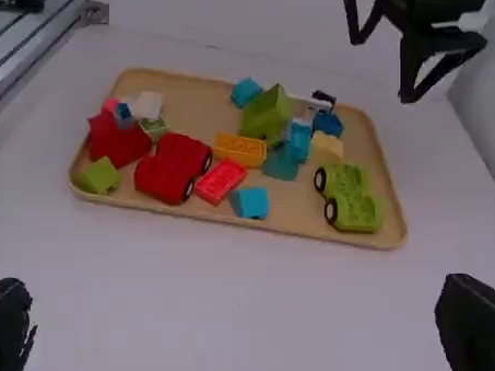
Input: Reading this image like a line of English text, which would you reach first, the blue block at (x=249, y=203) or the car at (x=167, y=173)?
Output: The car
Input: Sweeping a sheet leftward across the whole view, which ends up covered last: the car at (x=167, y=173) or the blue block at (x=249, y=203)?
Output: The car
